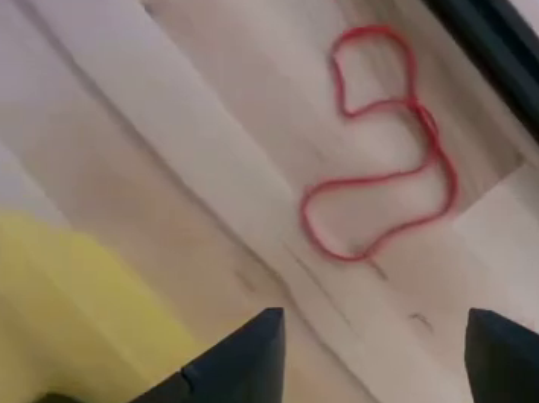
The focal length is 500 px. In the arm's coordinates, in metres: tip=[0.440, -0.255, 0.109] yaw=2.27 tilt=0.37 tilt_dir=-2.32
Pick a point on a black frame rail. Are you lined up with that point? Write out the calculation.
Black frame rail: at (510, 55)
Where the gripper would land: (372, 294)
Gap right in the image ≈ 0.055 m
Gap up in the image ≈ 0.100 m
Image right, in the arm's axes = (cos(yaw), sin(yaw)) = (cos(2.27), sin(2.27)) = (-0.644, 0.765)
Image up, in the arm's axes = (-sin(yaw), cos(yaw)) = (-0.765, -0.644)
Move = gap right * image right + gap up * image up = 0.055 * (-0.644, 0.765) + 0.100 * (-0.765, -0.644) = (-0.112, -0.022) m
Goal = tip + move = (0.440, -0.255) + (-0.112, -0.022) = (0.328, -0.277) m
Distance to move = sqrt((-0.112)^2 + (-0.022)^2) = 0.114 m
Lined up (within 0.02 m)? 0.114 >= 0.02, so no
